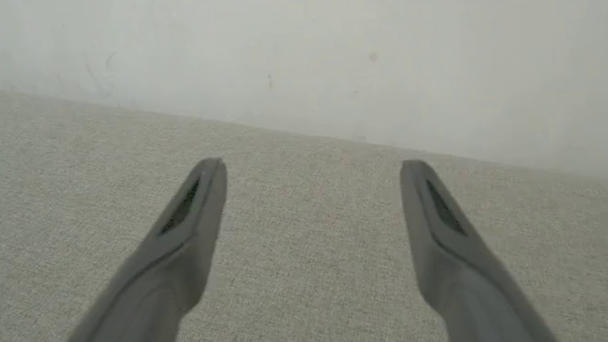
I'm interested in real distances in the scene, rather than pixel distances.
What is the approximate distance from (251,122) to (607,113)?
40.2 centimetres

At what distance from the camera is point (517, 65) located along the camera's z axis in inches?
17.87

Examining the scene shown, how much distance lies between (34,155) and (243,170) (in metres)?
0.175

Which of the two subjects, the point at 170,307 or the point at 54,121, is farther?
the point at 54,121

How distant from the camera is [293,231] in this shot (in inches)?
12.43

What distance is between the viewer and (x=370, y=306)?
0.269m

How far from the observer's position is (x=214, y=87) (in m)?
0.575

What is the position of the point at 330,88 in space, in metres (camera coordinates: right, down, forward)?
(0.031, -0.096, 0.531)

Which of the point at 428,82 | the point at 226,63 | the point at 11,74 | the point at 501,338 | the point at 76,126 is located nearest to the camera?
the point at 501,338

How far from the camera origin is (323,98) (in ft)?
1.777

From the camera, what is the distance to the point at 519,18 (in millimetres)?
424

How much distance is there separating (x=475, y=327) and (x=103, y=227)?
0.290m

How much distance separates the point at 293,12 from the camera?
486 mm

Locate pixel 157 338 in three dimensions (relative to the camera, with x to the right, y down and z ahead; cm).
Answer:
(-2.3, 2.7, 7.8)

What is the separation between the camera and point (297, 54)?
515 mm

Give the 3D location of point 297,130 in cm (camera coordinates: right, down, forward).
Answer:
(-0.8, -5.1, 57.8)

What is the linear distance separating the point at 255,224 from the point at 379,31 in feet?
0.860

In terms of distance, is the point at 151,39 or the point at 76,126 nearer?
the point at 76,126

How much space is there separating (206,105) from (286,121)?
0.110 metres

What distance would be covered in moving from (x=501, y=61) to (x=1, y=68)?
674 millimetres

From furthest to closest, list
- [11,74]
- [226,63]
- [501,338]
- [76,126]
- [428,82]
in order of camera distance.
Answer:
[11,74] → [226,63] → [428,82] → [76,126] → [501,338]

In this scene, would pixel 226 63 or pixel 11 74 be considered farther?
pixel 11 74

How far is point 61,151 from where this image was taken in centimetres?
39.2
